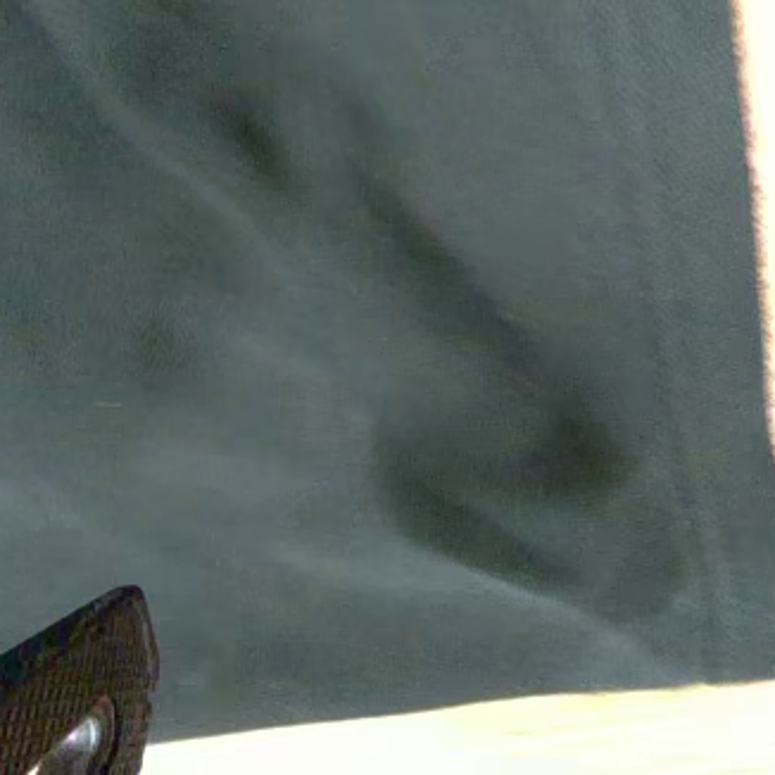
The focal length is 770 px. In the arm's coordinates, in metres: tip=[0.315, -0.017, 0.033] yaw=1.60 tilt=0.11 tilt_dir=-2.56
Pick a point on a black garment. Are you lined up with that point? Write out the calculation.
Black garment: at (250, 322)
Where the gripper would land: (509, 457)
Gap right in the picture ~ -0.045 m
Gap up in the picture ~ 0.023 m
Picture right, in the arm's axes = (cos(yaw), sin(yaw)) = (cos(1.60), sin(1.60)) = (-0.029, 1.000)
Picture up, in the arm's axes = (-sin(yaw), cos(yaw)) = (-1.000, -0.029)
Move = gap right * picture right + gap up * picture up = -0.045 * (-0.029, 1.000) + 0.023 * (-1.000, -0.029) = (-0.022, -0.046) m
Goal = tip + move = (0.315, -0.017) + (-0.022, -0.046) = (0.293, -0.063) m
Distance to move = sqrt((-0.022)**2 + (-0.046)**2) = 0.051 m
Lined up (within 0.02 m)? 0.051 >= 0.02, so no
